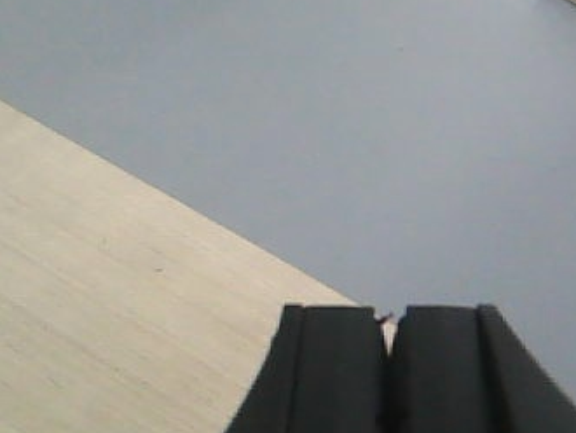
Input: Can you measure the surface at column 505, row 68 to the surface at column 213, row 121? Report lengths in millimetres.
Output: Estimated: 831 mm.
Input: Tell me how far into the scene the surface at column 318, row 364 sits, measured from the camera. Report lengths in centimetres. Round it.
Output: Roughly 10 cm from the viewpoint.
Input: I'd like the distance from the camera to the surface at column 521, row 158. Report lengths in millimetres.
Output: The camera is 1850 mm from the surface at column 521, row 158.
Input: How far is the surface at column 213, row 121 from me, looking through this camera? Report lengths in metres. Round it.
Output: Approximately 1.67 m.
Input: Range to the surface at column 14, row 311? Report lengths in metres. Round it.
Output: 1.25 m.
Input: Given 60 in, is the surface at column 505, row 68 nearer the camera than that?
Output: No.
